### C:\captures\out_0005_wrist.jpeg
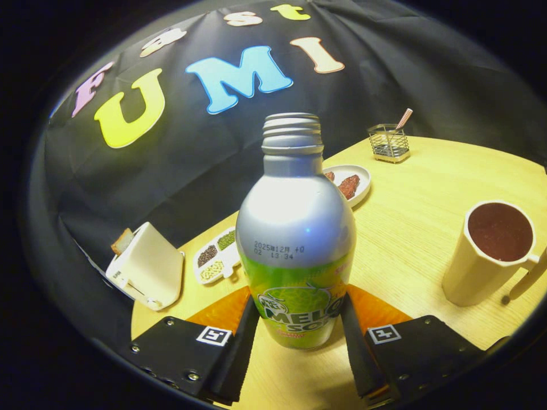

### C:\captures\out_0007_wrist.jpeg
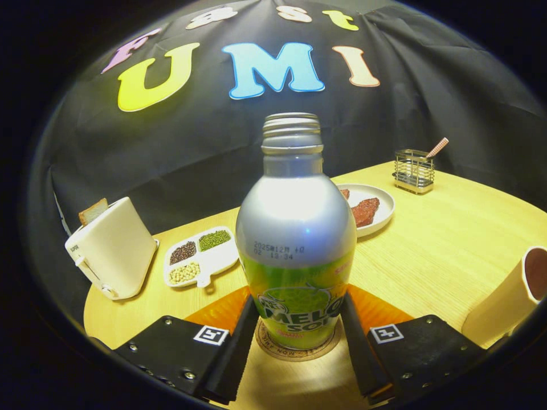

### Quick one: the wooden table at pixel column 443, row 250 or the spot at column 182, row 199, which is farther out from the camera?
the spot at column 182, row 199

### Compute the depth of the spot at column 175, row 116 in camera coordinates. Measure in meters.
approximately 0.431 m

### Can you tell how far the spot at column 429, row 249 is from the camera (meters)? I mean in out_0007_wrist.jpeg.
approximately 0.183 m

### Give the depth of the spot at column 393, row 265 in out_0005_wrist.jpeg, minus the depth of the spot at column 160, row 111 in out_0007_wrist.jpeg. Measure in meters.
-0.222 m

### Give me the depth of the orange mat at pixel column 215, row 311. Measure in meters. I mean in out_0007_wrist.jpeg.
approximately 0.095 m

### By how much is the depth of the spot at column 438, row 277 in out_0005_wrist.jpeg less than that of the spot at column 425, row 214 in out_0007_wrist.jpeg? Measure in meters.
0.124 m

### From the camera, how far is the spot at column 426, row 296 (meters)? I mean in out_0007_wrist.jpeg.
approximately 0.124 m

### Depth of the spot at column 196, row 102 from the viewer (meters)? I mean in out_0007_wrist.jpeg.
approximately 0.435 m

